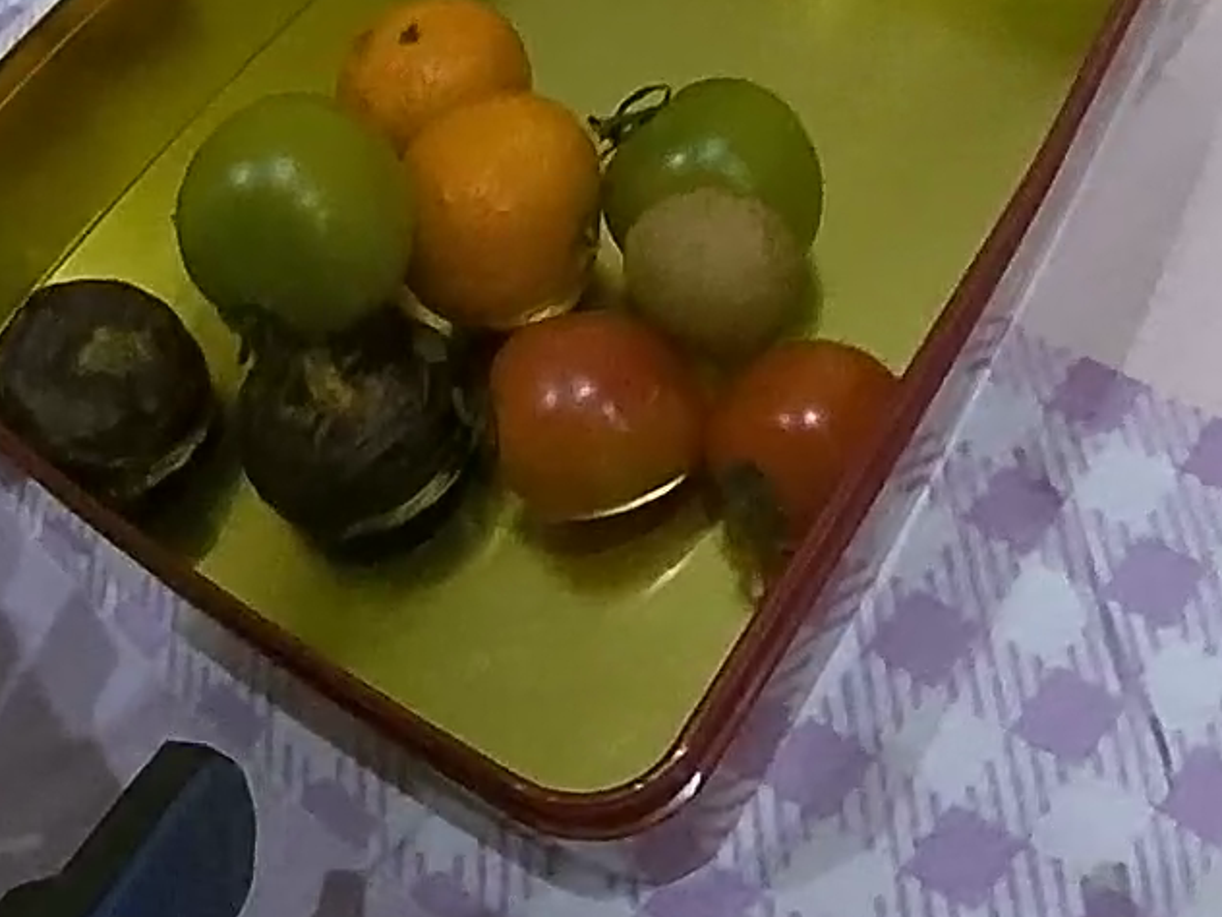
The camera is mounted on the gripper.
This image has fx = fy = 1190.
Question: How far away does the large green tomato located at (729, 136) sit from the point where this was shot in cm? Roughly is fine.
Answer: 19 cm

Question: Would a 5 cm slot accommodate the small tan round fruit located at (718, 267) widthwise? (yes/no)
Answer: yes

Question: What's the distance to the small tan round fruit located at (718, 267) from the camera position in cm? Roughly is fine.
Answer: 17 cm

